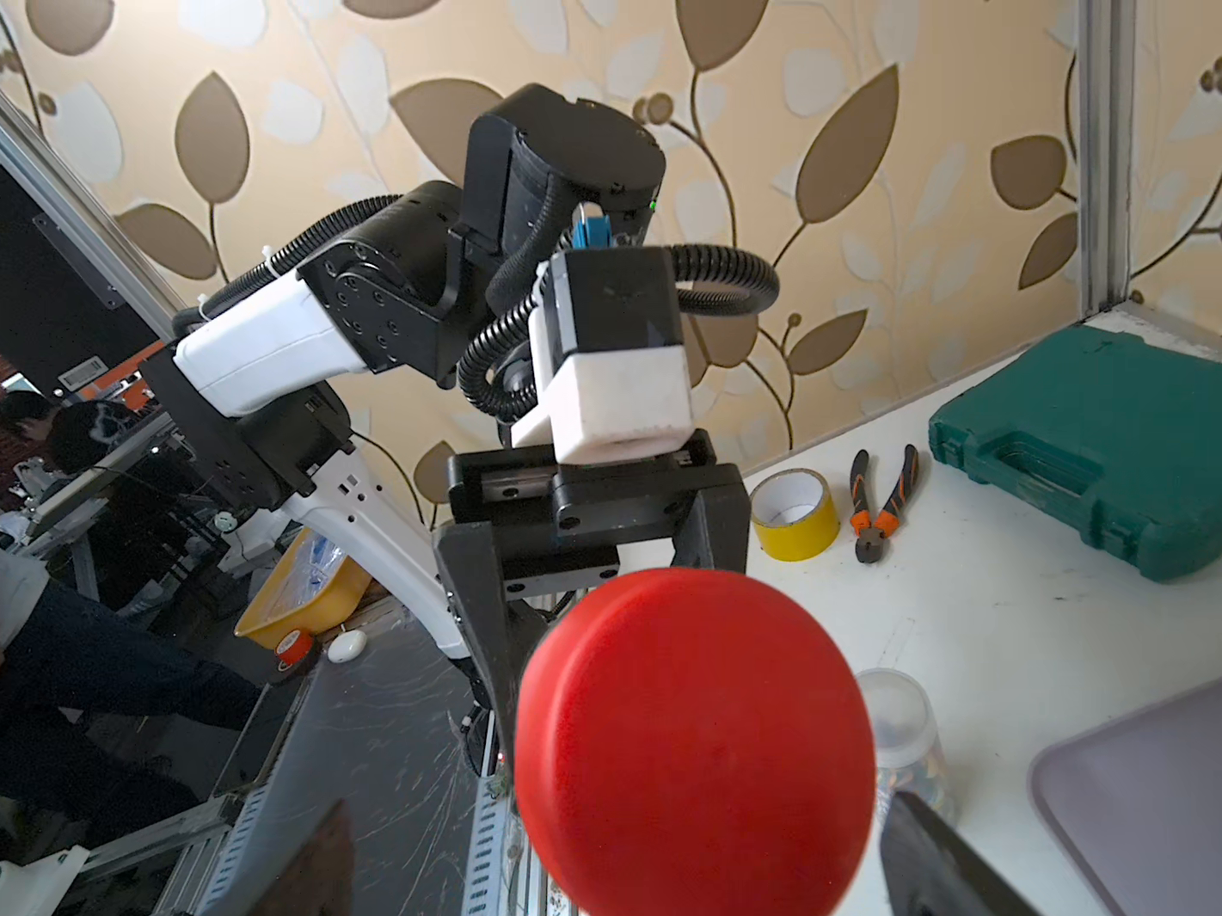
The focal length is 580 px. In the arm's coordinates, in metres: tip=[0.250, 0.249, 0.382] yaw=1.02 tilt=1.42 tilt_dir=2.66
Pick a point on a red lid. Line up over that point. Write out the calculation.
Red lid: at (695, 753)
Where the gripper would land: (606, 833)
Offset right in the image ≈ 0.019 m
Offset up in the image ≈ 0.006 m
Image right, in the arm's axes = (cos(yaw), sin(yaw)) = (cos(1.02), sin(1.02)) = (0.523, 0.852)
Image up, in the arm's axes = (-sin(yaw), cos(yaw)) = (-0.852, 0.523)
Move = offset right * image right + offset up * image up = 0.019 * (0.523, 0.852) + 0.006 * (-0.852, 0.523) = (0.005, 0.019) m
Goal = tip + move = (0.250, 0.249) + (0.005, 0.019) = (0.255, 0.268) m
Length of the move = sqrt(0.005^2 + 0.019^2) = 0.01965 m
Lined up before moving (within 0.02 m)? 0.01965 < 0.02, so yes
